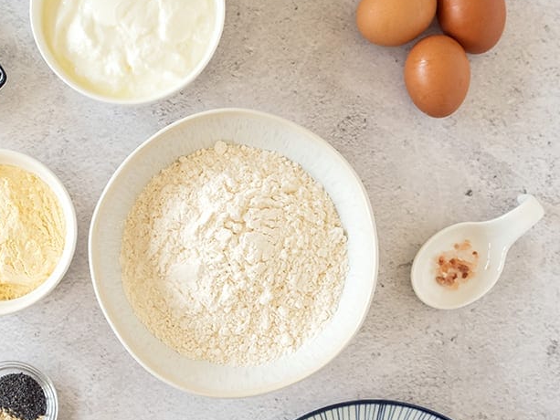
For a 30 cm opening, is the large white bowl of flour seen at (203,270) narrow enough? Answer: yes
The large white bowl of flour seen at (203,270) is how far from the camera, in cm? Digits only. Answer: 68.9
